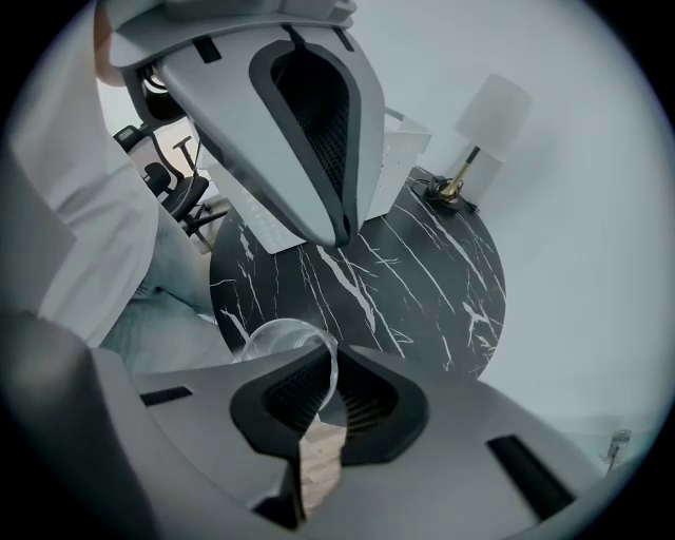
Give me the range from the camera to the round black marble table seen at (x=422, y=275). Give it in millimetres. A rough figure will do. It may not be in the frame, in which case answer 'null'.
324 mm
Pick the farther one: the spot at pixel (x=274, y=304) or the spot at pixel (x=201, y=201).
The spot at pixel (x=201, y=201)
